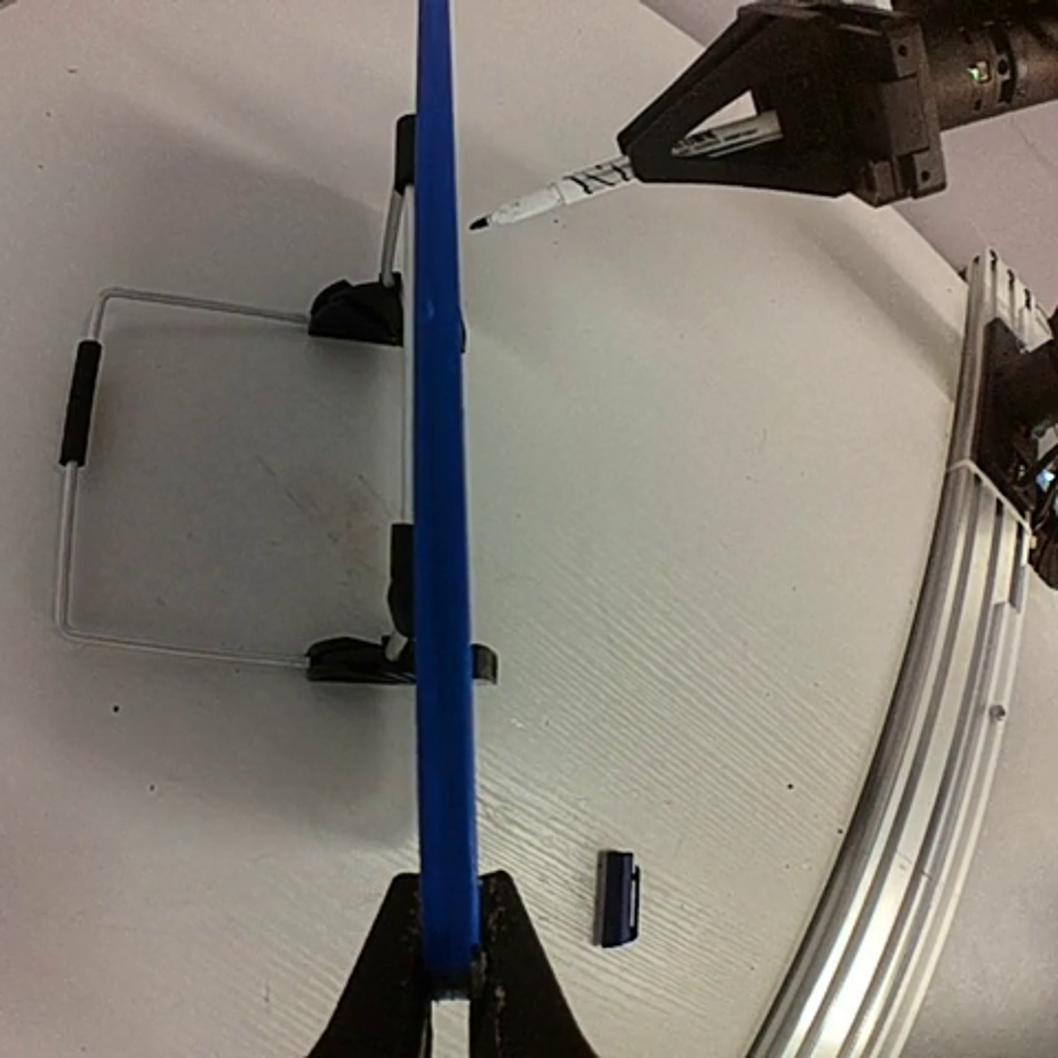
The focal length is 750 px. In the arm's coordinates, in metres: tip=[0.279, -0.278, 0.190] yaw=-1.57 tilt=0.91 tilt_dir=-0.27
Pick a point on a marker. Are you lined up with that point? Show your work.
Marker: pixel (759, 131)
Going straight down, the gripper lands at: (298, 849)
Error right in the picture ≈ 0.119 m
Error up in the picture ≈ 0.232 m
Picture right, in the arm's axes = (cos(yaw), sin(yaw)) = (cos(-1.57), sin(-1.57)) = (0.001, -1.000)
Picture up, in the arm's axes = (-sin(yaw), cos(yaw)) = (1.000, 0.001)
Move = error right × picture right + error up × picture up = 0.119 × (0.001, -1.000) + 0.232 × (1.000, 0.001) = (0.232, -0.119) m
New position = tip + move = (0.279, -0.278) + (0.232, -0.119) = (0.511, -0.397) m
Length of the move = √(0.232² + (-0.119)²) = 0.261 m
Lined up (within 0.02 m)? 0.261 ≥ 0.02, so no
